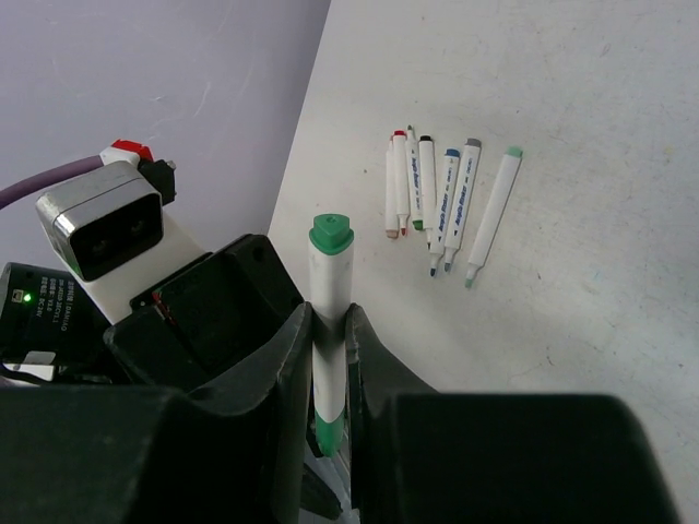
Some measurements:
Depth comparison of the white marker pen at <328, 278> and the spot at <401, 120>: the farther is the spot at <401, 120>.
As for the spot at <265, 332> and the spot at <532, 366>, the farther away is the spot at <532, 366>.
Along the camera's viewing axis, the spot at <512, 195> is 32.2 cm out.
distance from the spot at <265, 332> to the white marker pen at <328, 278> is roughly 10.4 cm
